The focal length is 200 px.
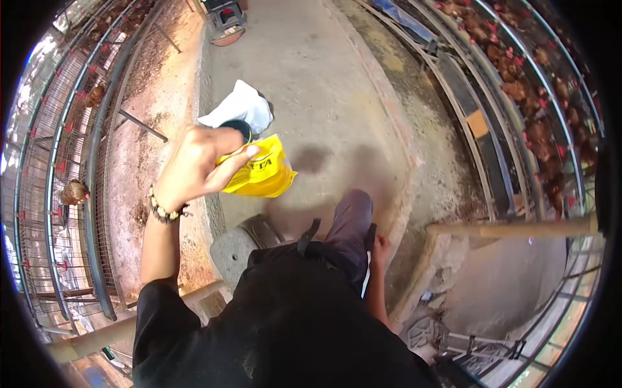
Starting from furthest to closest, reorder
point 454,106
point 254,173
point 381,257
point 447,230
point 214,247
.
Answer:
point 447,230 > point 454,106 > point 214,247 > point 381,257 > point 254,173

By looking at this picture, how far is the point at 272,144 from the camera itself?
23.6cm

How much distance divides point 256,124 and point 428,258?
157.7 centimetres

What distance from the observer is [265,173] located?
277mm

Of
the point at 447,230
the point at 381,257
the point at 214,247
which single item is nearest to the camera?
the point at 381,257

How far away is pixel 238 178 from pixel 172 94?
7.010ft

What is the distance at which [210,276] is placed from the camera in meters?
1.360

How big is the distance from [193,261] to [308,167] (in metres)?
1.228

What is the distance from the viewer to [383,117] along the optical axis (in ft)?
4.746

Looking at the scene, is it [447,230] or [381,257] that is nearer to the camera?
[381,257]

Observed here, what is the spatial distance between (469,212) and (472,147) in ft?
1.798

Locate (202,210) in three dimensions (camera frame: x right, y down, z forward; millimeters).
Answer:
(-704, 152, 1230)

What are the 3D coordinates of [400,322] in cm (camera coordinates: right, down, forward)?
(70.1, 99.9, 110.0)

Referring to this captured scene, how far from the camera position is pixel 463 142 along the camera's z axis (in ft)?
4.350

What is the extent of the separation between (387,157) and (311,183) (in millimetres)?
615

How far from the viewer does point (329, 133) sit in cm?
147.3

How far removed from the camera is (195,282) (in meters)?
1.339

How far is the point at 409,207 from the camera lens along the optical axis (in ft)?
3.935

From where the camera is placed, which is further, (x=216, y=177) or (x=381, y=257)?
(x=381, y=257)

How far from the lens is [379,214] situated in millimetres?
1353

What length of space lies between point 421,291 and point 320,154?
1314 mm

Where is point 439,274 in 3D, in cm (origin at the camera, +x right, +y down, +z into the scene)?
(102.1, 66.3, 115.7)

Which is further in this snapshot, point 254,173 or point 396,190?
point 396,190
